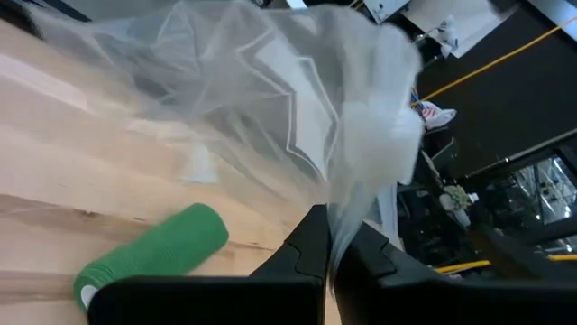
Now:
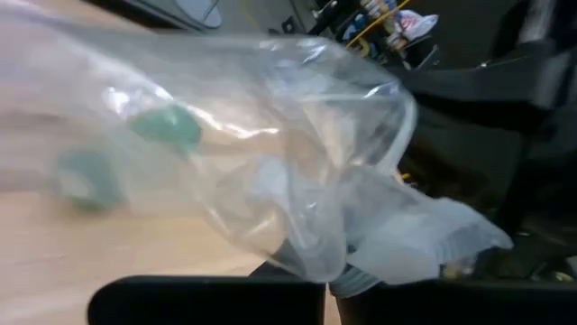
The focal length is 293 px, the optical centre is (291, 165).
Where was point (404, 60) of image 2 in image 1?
[422, 149]
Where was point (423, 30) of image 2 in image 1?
[441, 121]
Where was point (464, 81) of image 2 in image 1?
moved
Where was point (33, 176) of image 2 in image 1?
[55, 284]
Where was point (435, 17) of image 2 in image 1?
[453, 111]
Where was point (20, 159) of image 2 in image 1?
[48, 263]
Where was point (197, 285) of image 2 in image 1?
on the gripper
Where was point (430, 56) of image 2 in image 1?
[447, 147]
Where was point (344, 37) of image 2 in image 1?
hidden
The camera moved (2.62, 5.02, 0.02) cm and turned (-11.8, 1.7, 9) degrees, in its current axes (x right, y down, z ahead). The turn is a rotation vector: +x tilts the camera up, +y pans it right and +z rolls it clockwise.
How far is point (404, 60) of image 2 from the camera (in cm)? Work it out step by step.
In image 1: (422, 149)
Lens distortion: small
Corrected for the turn = (422, 149) rotated by (11.8, -1.7, -9) degrees = (408, 67)
Shift in y = 67 - 60 = 7 px, too small to triangulate
Depth by eye ≈ 189.3 cm
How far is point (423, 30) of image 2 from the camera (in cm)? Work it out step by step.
In image 1: (441, 121)
Lens distortion: small
Corrected for the turn = (441, 121) rotated by (11.8, -1.7, -9) degrees = (425, 34)
Shift in y = 34 - 30 = 4 px, too small to triangulate
Depth by eye ≈ 288.5 cm
